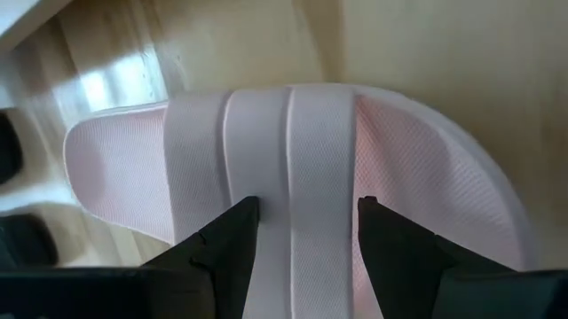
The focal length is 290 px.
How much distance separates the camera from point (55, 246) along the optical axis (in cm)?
30.3

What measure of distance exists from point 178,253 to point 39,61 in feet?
0.841

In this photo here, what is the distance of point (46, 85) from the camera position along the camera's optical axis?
0.756 ft

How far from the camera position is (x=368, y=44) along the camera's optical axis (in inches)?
4.52

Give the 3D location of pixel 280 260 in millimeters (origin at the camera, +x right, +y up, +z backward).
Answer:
(-2, -40, -117)

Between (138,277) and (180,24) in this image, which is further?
(180,24)

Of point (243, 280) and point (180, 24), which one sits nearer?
point (243, 280)

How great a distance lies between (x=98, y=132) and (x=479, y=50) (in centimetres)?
19.6

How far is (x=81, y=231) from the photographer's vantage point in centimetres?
27.1

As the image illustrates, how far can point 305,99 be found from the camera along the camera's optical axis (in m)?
0.104

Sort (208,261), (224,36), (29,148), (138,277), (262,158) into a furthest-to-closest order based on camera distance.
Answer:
(29,148) → (224,36) → (262,158) → (208,261) → (138,277)

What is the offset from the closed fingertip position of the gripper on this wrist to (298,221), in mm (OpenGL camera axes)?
(-5, -4, -1)

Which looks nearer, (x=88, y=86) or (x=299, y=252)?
(x=299, y=252)

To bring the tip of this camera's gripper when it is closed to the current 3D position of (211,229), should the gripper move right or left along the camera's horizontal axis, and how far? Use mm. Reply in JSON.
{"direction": "left", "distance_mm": 30}

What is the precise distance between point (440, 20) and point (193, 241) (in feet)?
0.360

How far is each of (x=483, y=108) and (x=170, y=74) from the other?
6.10 inches

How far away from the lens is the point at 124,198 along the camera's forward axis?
0.183 m

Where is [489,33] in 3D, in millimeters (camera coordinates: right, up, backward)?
(69, 44, -97)

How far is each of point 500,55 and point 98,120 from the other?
0.199 metres

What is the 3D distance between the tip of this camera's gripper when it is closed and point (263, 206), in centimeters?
1.9

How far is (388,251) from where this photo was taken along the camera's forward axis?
7.8 cm

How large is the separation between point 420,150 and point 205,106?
0.276 feet

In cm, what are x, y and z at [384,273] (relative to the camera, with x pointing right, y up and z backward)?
(2.8, -3.1, -8.0)

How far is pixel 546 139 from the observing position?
0.318 ft

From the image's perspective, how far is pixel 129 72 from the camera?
0.595 ft

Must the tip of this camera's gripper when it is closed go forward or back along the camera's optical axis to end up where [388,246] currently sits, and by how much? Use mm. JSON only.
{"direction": "back", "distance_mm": 32}

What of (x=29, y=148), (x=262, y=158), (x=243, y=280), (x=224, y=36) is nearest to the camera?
(x=243, y=280)
